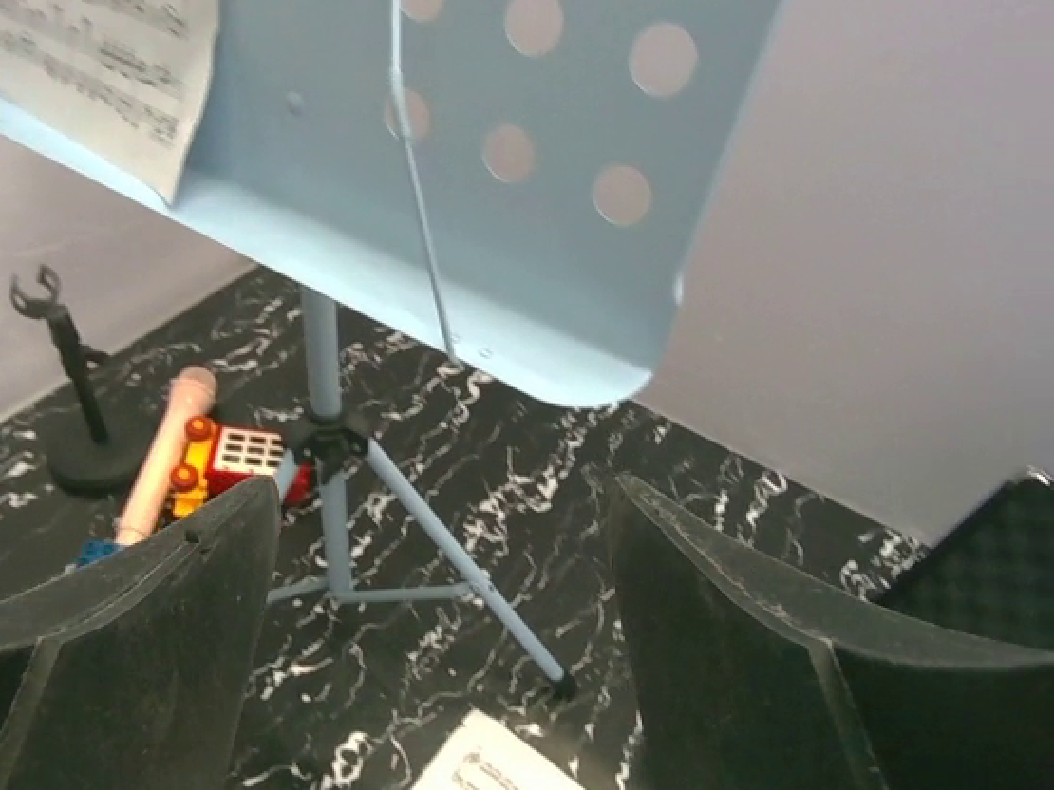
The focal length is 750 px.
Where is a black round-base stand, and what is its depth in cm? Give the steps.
Position in the image: (86, 468)
Opposite edges: (45, 449), (143, 460)
Size in pixels = sqrt((143 - 45)**2 + (460 - 449)**2) = 99 px
True size ~ 10.6 cm
Depth = focal length * true size / size in pixels = 750 * 10.6 / 99 = 80.3 cm
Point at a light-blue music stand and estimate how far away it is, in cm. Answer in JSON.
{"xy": [580, 69], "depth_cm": 23.0}
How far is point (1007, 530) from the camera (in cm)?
57.0
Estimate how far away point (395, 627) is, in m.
0.674
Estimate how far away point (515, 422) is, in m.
0.869
